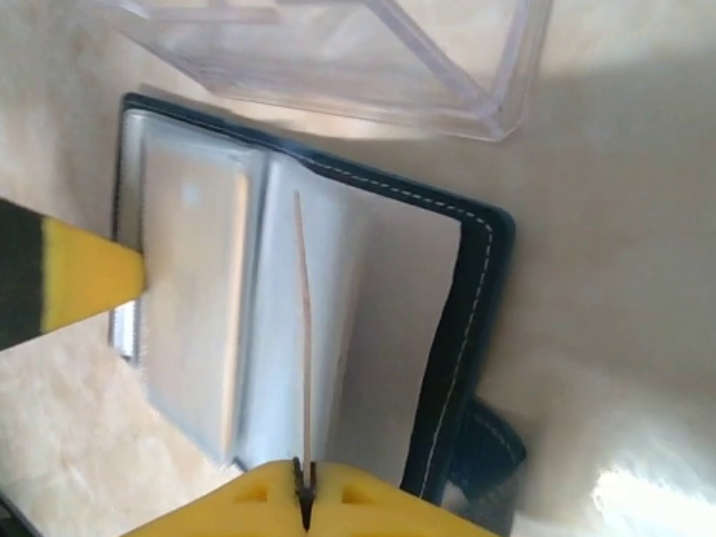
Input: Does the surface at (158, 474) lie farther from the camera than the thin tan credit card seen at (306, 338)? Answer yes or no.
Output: yes
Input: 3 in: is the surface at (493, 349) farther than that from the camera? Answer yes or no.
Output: yes
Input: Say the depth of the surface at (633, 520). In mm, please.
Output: around 115 mm
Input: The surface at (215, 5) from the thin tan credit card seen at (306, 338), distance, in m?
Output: around 0.109 m
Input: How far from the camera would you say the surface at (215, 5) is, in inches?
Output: around 7.2 in
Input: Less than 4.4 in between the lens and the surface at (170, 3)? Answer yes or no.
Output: no
